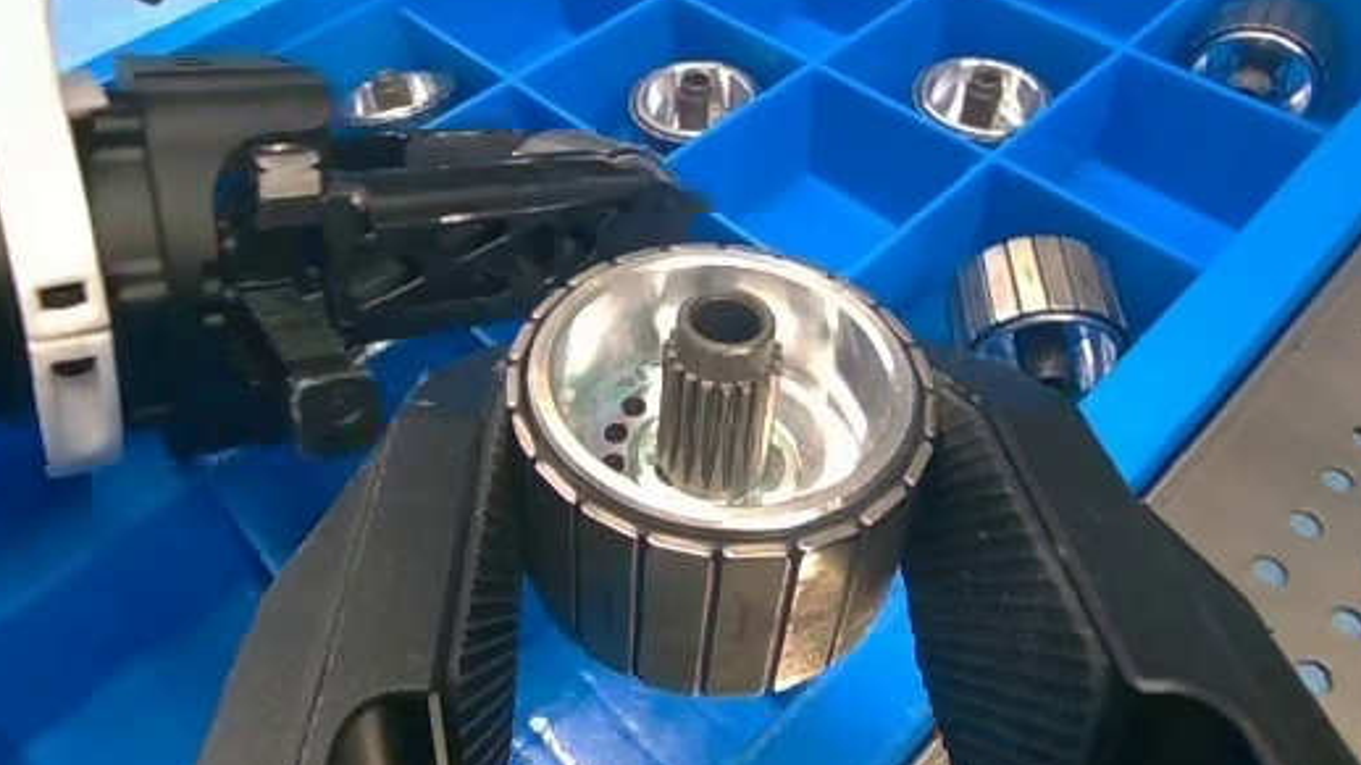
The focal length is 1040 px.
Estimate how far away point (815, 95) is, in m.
0.259
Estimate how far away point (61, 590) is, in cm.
17.4
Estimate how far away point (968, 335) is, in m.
0.213
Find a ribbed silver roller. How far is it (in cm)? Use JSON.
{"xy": [721, 414], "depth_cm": 8.0}
